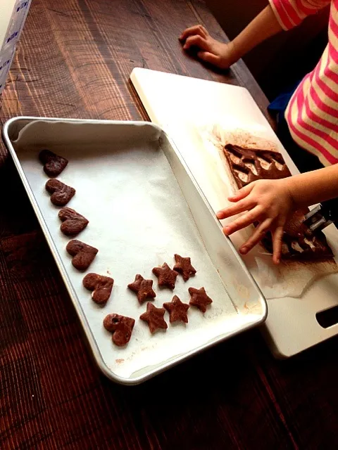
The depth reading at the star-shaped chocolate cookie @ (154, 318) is 25.6 inches.
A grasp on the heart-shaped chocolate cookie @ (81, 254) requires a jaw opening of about 1.3 inches.
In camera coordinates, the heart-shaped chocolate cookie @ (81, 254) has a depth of 25.9 inches.
